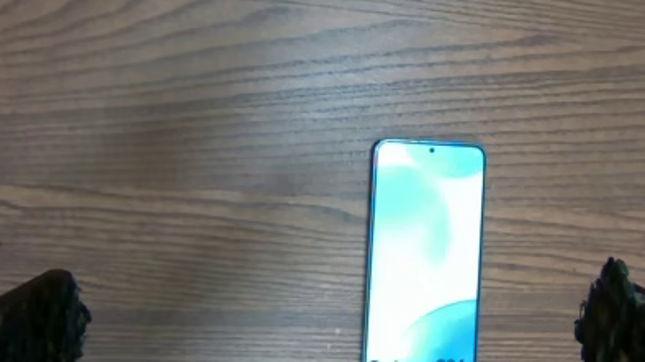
To line the gripper up with the bright phone @ (x=429, y=172), it needs to move 5.7 cm to the right.
